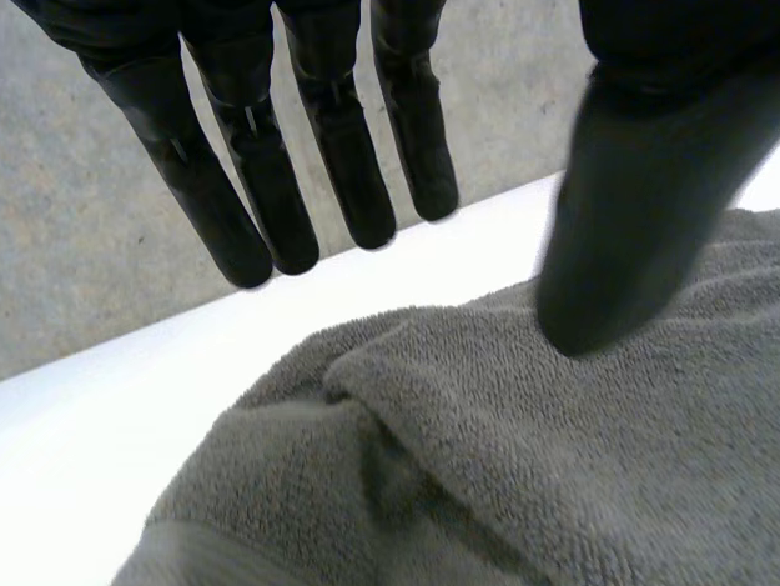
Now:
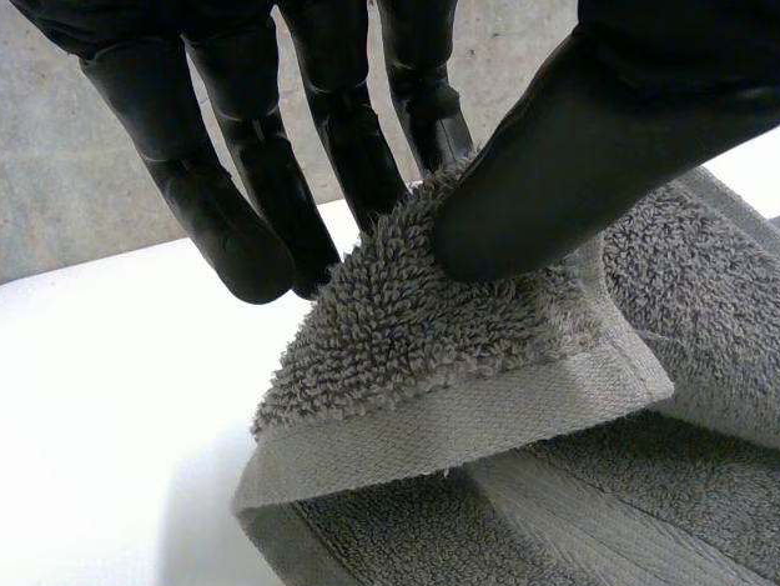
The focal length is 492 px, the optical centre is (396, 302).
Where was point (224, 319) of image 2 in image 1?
[90, 454]
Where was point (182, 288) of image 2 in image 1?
[57, 417]
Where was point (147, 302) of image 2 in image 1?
[12, 442]
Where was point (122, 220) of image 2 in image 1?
[2, 344]
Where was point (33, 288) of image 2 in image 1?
out of view
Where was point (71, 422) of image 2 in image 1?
out of view
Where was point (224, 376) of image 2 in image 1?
[68, 536]
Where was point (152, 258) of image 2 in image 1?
[36, 381]
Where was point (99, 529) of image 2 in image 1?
out of view
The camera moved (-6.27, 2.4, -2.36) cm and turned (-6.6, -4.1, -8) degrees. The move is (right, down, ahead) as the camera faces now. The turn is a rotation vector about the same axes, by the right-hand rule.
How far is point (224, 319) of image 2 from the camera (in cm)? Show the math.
In image 1: (90, 454)
Lens distortion: small
With the camera's turn undone = (90, 454) rotated by (6.6, 4.1, 8) degrees = (130, 351)
Disparity in x = 130 - 224 = -94 px
Pixels from centre = 130 - 396 = -266 px
Depth = (focal length * move right - pixels from centre * move ahead) / disparity = (492 * (-6.27) - (-266) * (-2.36)) / (-94) = (-3084.84 - 627.76) / (-94) = -3712.6 / (-94) = 39.5 cm
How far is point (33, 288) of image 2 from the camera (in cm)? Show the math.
In image 1: out of view, so can't triangulate
Depth by eye: about 54.1 cm
